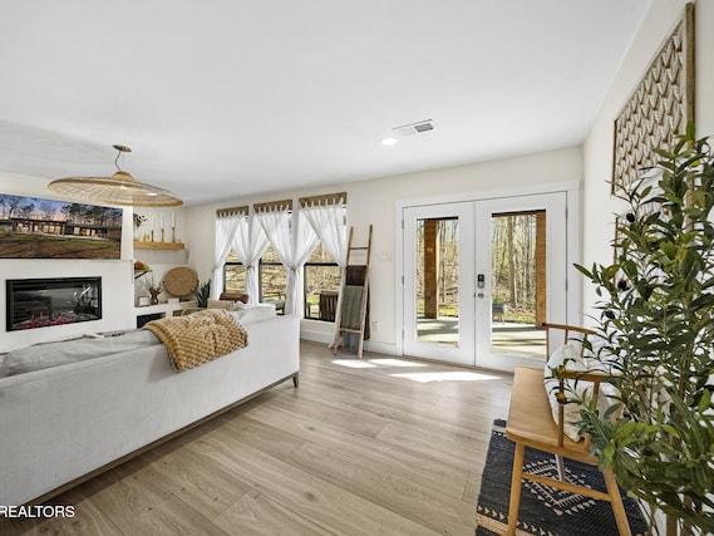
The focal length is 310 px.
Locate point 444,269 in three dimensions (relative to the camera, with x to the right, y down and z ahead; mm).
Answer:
(1122, 16, 3916)

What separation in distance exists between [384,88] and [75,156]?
3548 millimetres

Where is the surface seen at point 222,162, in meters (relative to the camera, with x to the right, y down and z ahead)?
(-1.61, -1.27, 3.77)

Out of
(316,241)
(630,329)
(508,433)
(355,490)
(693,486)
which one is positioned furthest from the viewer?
(316,241)

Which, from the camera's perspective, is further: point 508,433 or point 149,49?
point 149,49

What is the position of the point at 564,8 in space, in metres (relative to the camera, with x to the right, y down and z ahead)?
(1.02, -1.27, 1.50)

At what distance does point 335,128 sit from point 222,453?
2711 millimetres

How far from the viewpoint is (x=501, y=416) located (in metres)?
2.58

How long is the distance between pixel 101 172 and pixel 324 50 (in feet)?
13.1

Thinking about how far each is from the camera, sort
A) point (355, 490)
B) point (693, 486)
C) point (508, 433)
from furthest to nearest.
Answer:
point (355, 490), point (508, 433), point (693, 486)

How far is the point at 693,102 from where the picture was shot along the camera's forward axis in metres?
1.14

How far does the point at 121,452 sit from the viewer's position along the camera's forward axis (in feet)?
6.02

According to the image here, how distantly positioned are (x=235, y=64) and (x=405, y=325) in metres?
3.35

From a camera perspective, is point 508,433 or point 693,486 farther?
point 508,433

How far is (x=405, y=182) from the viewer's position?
4179 mm

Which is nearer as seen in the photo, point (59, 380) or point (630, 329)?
point (630, 329)

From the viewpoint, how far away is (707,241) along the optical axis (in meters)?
0.64

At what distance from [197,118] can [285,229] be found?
2602 mm

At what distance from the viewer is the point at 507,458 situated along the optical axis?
6.65 ft

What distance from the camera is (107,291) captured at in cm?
478

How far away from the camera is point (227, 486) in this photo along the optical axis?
1.82 metres

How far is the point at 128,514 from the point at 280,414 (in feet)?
3.75

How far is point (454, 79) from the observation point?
2069 mm
